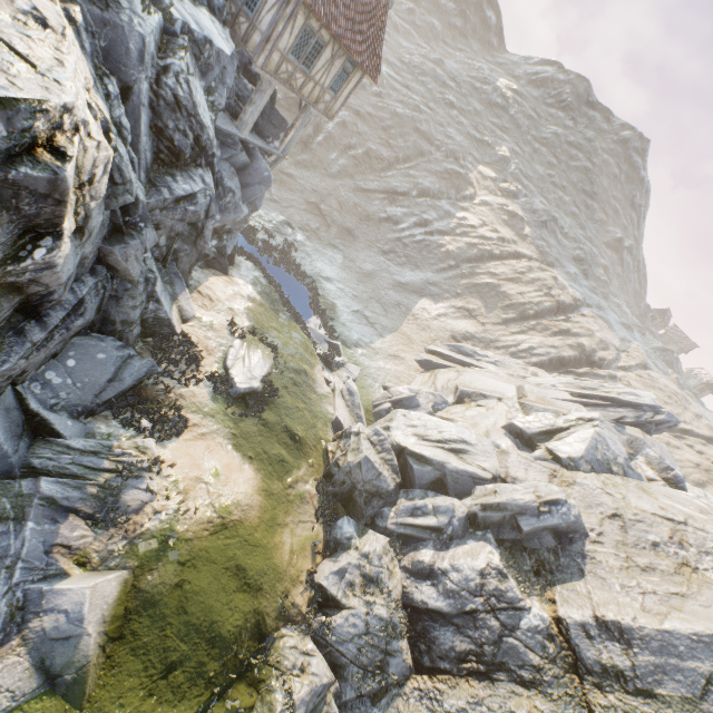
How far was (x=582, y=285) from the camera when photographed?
5731 cm

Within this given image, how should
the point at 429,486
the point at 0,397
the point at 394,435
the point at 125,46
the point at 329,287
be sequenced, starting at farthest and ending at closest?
the point at 329,287, the point at 394,435, the point at 429,486, the point at 125,46, the point at 0,397

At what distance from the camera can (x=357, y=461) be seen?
14.8 metres

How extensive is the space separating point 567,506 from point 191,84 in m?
19.6

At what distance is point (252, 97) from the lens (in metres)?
17.2

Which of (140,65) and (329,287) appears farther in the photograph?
(329,287)

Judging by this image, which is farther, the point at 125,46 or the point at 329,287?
the point at 329,287

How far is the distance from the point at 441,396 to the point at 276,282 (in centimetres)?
1395

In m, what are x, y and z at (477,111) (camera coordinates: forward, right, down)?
(69.81, 23.67, -47.89)

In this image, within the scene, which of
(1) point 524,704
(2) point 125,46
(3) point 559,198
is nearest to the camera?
(2) point 125,46

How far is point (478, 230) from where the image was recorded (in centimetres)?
4744

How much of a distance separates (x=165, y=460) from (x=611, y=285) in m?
83.3

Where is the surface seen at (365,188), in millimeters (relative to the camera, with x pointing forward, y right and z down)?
(40500, 1076, -19048)

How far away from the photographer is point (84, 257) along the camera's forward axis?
24.7ft

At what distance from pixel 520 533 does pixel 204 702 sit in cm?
1160

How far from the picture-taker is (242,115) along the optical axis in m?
17.6

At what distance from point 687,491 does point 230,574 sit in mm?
22087

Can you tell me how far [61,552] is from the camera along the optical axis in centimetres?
736

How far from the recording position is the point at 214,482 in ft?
35.6

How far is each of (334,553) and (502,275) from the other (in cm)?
3912

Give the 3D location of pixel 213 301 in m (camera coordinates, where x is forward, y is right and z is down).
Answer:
(16.31, -6.55, -2.52)

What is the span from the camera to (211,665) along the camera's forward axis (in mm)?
8320

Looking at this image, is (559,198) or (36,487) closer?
(36,487)
